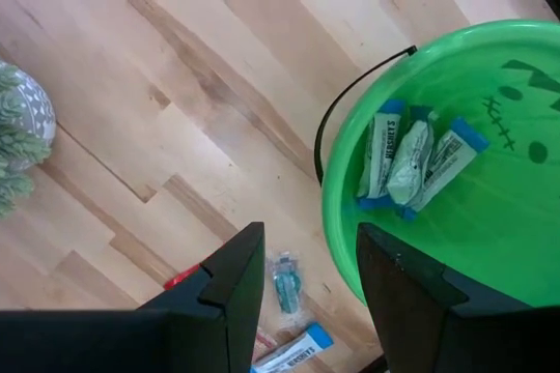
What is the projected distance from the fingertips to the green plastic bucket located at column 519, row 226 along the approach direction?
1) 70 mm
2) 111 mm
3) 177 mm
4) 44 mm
2

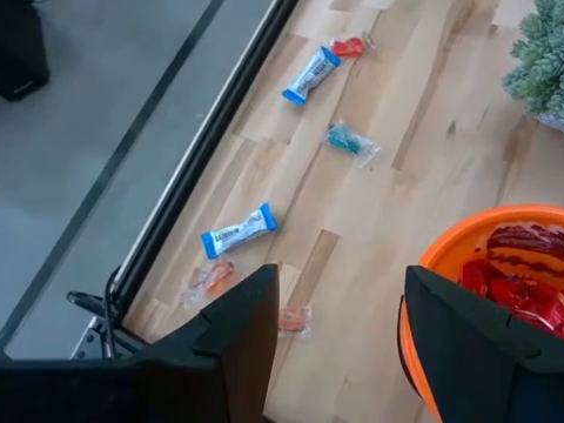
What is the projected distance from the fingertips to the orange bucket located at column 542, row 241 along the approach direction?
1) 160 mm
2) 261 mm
1

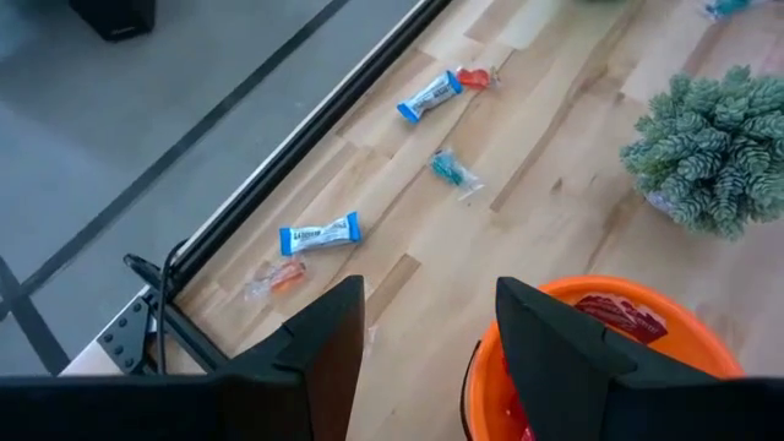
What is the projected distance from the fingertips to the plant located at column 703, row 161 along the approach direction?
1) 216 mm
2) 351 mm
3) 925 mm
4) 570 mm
1

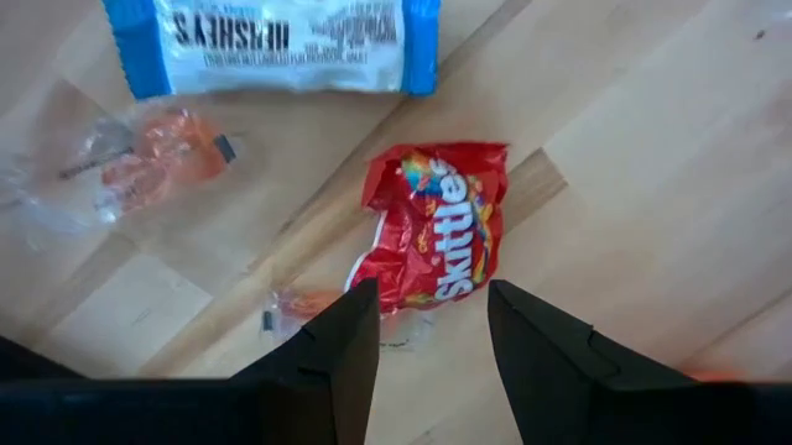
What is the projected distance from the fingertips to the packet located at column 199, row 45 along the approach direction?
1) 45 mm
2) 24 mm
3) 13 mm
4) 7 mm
2

